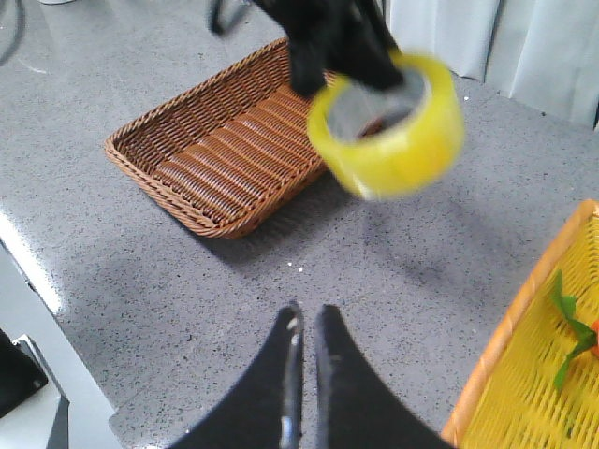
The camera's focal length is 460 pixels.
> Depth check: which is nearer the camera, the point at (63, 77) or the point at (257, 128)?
point at (257, 128)
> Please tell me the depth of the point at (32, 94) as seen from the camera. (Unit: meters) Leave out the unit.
0.781
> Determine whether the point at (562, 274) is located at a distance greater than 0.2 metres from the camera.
yes
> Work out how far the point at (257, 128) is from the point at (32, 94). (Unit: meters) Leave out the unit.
0.430
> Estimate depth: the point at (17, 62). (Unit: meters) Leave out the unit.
0.867
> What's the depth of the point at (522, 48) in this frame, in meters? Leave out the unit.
0.595
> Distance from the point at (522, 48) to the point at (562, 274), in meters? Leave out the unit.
0.335
